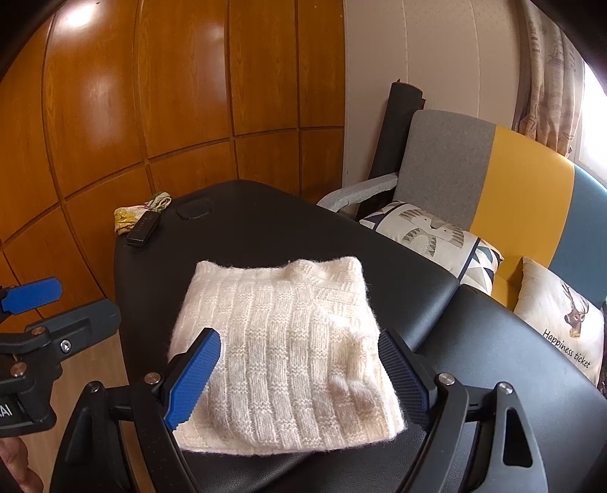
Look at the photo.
Compute the depth of the spot at [436, 154] in camera coordinates. Answer in inches. Format: JSON
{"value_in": 29.8}
Can you tell me which is farther away, the black padded vinyl table at [266, 231] or the spot at [298, 68]? Format: JSON
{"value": "spot at [298, 68]"}
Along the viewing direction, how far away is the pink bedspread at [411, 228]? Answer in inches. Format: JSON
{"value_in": null}
For the log: distance between the spot at [307, 140] and the spot at [463, 192]? Answer in inches. Format: JSON
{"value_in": 34.2}
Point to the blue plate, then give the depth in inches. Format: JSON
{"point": null, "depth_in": null}
